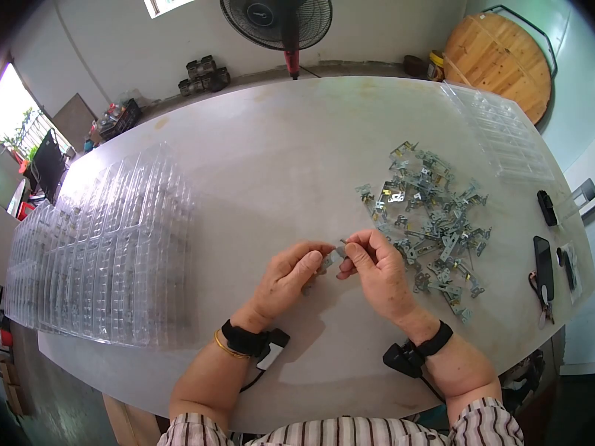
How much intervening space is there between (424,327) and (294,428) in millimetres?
225

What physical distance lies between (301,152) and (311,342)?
0.40 m

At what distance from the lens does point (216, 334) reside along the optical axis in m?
0.31

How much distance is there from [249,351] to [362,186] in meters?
0.36

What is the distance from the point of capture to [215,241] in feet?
1.44

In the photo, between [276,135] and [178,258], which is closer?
[178,258]

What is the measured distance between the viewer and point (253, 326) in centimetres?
30.3

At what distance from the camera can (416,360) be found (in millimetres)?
259

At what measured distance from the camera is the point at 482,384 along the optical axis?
7.79 inches

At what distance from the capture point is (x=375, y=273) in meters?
0.28

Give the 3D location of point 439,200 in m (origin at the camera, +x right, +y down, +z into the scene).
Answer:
(0.301, -0.051, 0.419)

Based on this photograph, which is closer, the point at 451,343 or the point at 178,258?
the point at 451,343

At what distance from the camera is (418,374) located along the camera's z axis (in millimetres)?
261

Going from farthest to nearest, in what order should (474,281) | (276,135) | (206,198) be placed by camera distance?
(276,135) → (206,198) → (474,281)

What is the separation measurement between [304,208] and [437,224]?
0.27 m

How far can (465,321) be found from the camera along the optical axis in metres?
0.30

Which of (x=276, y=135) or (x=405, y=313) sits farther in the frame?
(x=276, y=135)

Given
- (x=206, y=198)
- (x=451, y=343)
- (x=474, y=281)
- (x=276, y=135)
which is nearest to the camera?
(x=451, y=343)

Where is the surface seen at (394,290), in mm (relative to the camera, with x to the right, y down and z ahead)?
(123, 85, 266)

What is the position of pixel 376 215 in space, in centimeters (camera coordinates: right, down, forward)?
(15.0, -1.4, 41.7)

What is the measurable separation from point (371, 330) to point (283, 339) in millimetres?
150

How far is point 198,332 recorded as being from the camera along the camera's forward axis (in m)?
0.36

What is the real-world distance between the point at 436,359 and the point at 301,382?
0.717 ft
